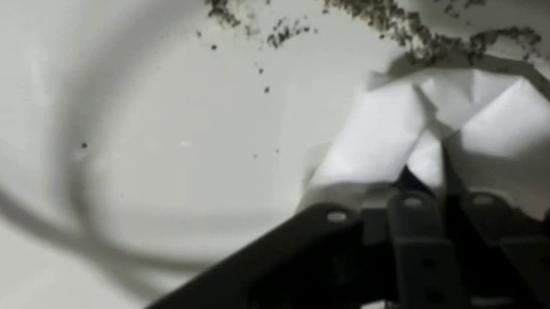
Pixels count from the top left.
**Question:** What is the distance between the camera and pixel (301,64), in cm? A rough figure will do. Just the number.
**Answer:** 15

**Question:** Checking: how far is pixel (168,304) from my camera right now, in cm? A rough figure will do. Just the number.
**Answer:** 10

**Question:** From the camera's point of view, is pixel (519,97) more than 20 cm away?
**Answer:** no

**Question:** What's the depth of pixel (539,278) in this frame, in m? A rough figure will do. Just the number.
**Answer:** 0.09

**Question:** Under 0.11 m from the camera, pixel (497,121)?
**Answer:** no

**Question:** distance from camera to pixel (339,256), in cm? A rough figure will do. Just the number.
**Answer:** 12

